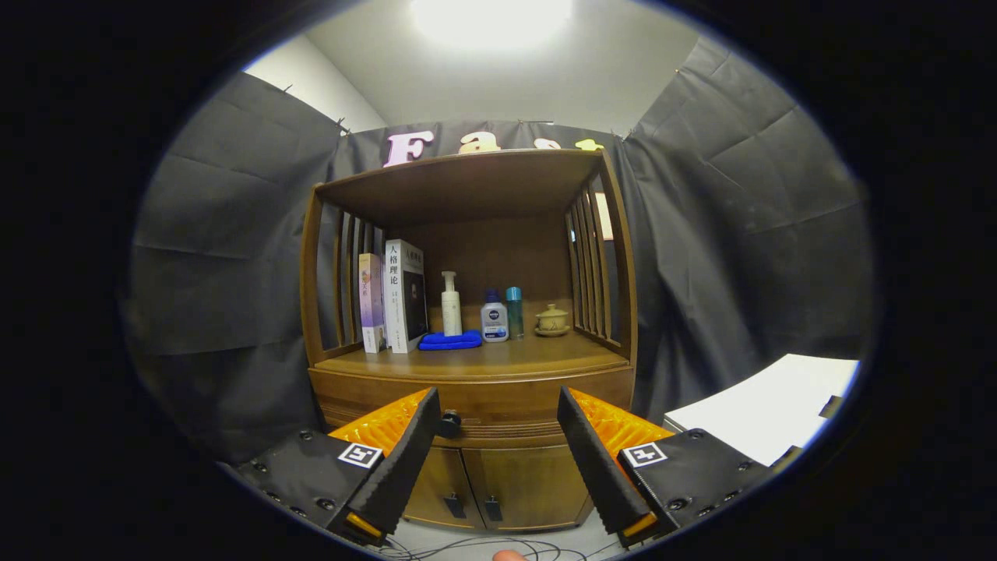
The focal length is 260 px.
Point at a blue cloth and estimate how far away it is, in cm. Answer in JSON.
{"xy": [434, 341], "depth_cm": 53.4}
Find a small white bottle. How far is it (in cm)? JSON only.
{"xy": [452, 297], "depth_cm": 60.5}
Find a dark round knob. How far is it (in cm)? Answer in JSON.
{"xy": [452, 419], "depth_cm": 31.3}
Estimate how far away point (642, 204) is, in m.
1.24
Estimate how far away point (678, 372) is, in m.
0.86
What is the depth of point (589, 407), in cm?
11.4
